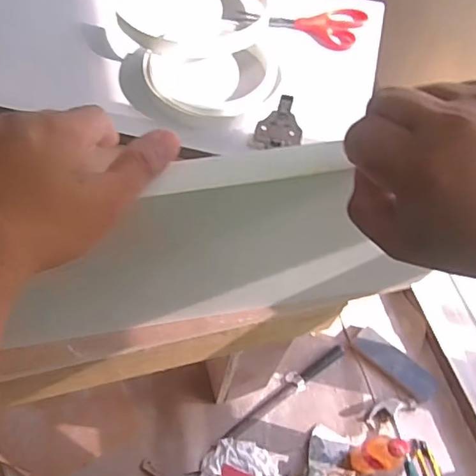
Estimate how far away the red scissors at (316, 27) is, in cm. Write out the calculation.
Edge pixels: (230, 19), (368, 19)
Actual span across the line of sight ≈ 19.1 cm
Span in pixels = 368 − 230 = 138 px
Focal length ≈ 510 px
Distance from the camera = focal length × actual span / span in pixels = 510 × 19.1 / 138 = 70.6 cm
